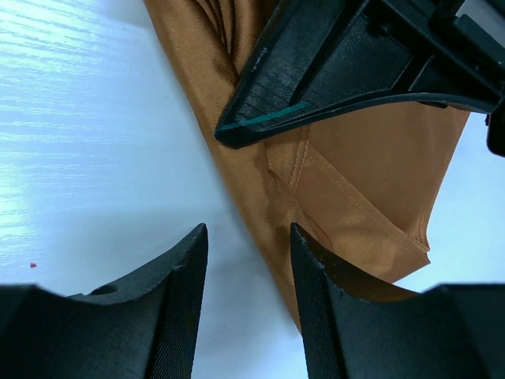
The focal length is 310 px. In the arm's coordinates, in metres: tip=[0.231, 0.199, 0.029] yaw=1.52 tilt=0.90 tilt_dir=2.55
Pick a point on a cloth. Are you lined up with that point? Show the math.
Cloth: pixel (357, 177)
Spot straight below the gripper: (226, 224)
Gap right in the picture ≈ 0.099 m
Gap up in the picture ≈ 0.020 m
Picture right, in the arm's axes = (cos(yaw), sin(yaw)) = (cos(1.52), sin(1.52)) = (0.051, 0.999)
Picture up, in the arm's axes = (-sin(yaw), cos(yaw)) = (-0.999, 0.051)
Move = gap right × picture right + gap up × picture up = 0.099 × (0.051, 0.999) + 0.020 × (-0.999, 0.051) = (-0.015, 0.100) m
New position = tip + move = (0.231, 0.199) + (-0.015, 0.100) = (0.216, 0.299) m
Distance to move = √((-0.015)² + 0.100²) = 0.101 m
Lined up (within 0.02 m)? 0.101 ≥ 0.02, so no
